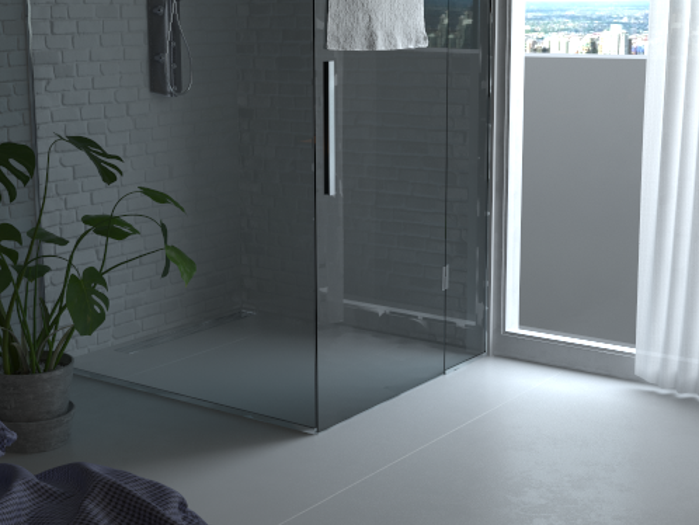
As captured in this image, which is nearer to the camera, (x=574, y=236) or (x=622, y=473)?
(x=622, y=473)

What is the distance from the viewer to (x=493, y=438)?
13.9ft

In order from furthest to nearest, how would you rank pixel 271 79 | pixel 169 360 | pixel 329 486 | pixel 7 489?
pixel 169 360 → pixel 271 79 → pixel 329 486 → pixel 7 489

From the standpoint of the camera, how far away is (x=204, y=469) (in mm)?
3961

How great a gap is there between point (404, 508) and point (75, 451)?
1.17 metres

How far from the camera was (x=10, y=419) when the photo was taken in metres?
4.07

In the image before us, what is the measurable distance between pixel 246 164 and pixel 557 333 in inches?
62.7

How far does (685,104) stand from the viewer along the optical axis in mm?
4476

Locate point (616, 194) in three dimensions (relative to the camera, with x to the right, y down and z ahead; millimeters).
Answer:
(1030, -264, 4837)

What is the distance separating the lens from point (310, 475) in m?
3.92

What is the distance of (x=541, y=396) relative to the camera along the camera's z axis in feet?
15.4

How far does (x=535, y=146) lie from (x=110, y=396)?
1.94 metres

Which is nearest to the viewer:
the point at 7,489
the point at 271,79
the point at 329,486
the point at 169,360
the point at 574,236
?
the point at 7,489

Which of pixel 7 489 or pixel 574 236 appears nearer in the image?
pixel 7 489

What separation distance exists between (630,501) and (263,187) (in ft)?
5.13

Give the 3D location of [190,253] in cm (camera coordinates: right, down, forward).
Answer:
(-58, -3, 448)

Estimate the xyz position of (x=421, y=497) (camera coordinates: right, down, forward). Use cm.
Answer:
(22, 70, 375)

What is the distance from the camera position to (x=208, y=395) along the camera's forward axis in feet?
14.9

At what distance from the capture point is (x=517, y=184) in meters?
5.08

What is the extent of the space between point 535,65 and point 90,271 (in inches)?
80.4

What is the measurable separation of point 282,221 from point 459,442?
0.95 metres

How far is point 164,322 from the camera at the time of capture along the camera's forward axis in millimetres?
4619

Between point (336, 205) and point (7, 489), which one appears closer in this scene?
point (7, 489)
